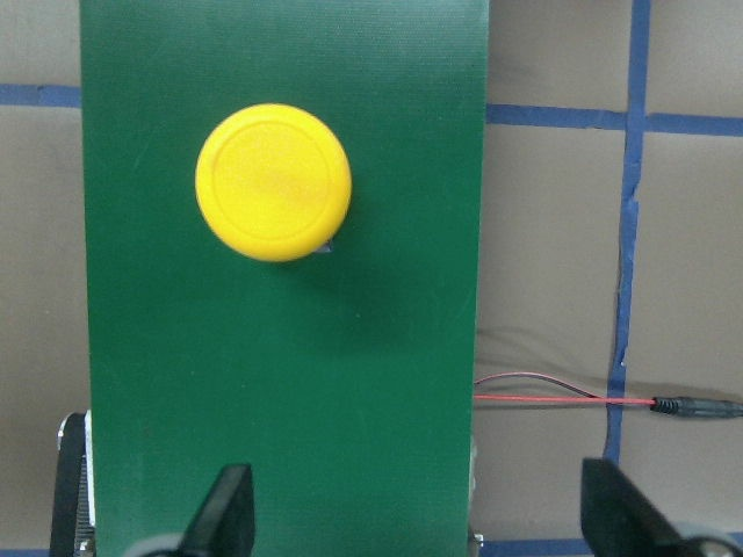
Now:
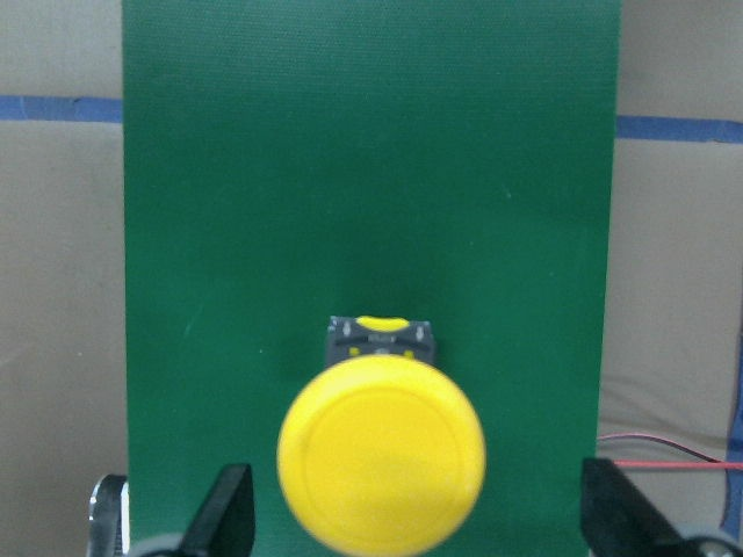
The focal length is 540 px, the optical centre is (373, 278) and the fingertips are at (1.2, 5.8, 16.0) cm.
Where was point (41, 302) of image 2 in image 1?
[11, 266]
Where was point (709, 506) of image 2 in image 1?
[592, 438]
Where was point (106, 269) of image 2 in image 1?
[69, 237]
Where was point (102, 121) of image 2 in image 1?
[64, 106]
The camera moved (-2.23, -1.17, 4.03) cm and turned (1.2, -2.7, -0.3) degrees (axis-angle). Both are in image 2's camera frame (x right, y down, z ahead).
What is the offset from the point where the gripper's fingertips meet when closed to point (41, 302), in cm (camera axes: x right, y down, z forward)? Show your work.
Match in image 1: (11, 266)
Lens distortion: small
Without the rotation = (11, 266) rotated by (-1.2, 2.7, 0.3) degrees = (47, 276)
Disparity in y = 276 - 302 = -26 px
Pixels from centre = 276 - 278 = -2 px
Depth = (focal length * move down - pixels from centre * move ahead) / disparity = (540 * (-1.17) - (-2) * 4.03) / (-26) = (-631.8 - (-8.06)) / (-26) = -623.74 / (-26) = 24.0 cm
Right of the camera = (x - centre x) * depth / focal length = (41 - 373) * 24.0 / 540 = -14.8 cm
Down from the camera = (y - centre y) * depth / focal length = (302 - 278) * 24.0 / 540 = 1.1 cm
From the fingertips = (right, down, depth) - fingertips = (-14.8, 1.1, 24.0) - (1.2, 5.8, 16.0) = (-16.0, -4.7, 8.0) cm
Between the fingers? no
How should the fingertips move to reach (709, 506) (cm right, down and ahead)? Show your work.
Match in image 1: (592, 438)
Lens distortion: small
Without the rotation = (592, 438) rotated by (-1.2, 2.7, 0.3) degrees = (623, 455)
Disparity in x = 623 - 709 = -86 px
Pixels from centre = 623 - 373 = 250 px
Depth = (focal length * move right - pixels from centre * move ahead) / disparity = (540 * (-2.23) - 250 * 4.03) / (-86) = (-1204.2 - 1007.5) / (-86) = -2211.7 / (-86) = 25.7 cm
Right of the camera = (x - centre x) * depth / focal length = (709 - 373) * 25.7 / 540 = 16.0 cm
Down from the camera = (y - centre y) * depth / focal length = (506 - 278) * 25.7 / 540 = 10.9 cm
From the fingertips = (right, down, depth) - fingertips = (16.0, 10.9, 25.7) - (1.2, 5.8, 16.0) = (14.8, 5.1, 9.7) cm
Between the fingers? no
